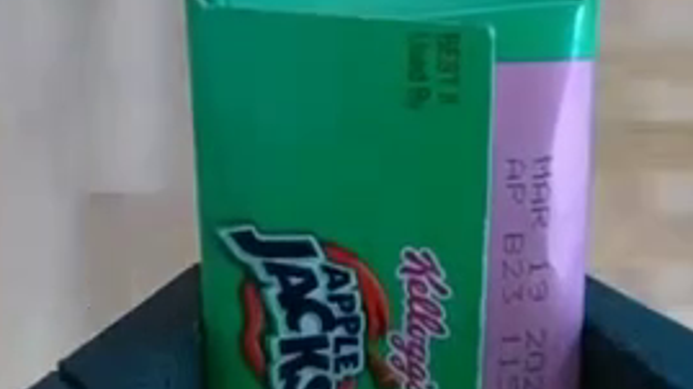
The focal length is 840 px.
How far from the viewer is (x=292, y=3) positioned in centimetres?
7.4

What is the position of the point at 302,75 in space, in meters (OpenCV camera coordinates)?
(-0.004, -0.011, 0.075)

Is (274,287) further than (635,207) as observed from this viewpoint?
No

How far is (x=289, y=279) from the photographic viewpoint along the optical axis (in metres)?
0.080

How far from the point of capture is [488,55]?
0.075 meters

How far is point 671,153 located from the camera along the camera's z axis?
433mm

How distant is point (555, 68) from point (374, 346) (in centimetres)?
3.1

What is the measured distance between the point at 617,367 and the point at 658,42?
1.273 feet

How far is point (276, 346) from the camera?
0.267ft

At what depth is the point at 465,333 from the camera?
81 millimetres

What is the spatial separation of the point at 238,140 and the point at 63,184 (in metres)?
0.328

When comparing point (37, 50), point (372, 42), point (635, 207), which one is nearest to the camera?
point (372, 42)

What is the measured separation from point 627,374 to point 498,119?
0.027 meters

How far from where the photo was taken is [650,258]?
0.430 m

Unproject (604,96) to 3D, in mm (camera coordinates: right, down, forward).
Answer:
(131, -50, 428)

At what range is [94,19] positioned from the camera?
385mm

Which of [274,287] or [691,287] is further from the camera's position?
[691,287]

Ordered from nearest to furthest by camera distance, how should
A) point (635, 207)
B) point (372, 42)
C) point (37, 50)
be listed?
1. point (372, 42)
2. point (37, 50)
3. point (635, 207)

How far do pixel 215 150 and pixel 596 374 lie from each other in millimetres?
45

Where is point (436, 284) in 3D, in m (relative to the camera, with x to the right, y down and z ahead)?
(0.008, 0.008, 0.080)

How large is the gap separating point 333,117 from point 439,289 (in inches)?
0.76

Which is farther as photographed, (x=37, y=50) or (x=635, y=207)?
(x=635, y=207)

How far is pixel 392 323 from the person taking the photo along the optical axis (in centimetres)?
8.1
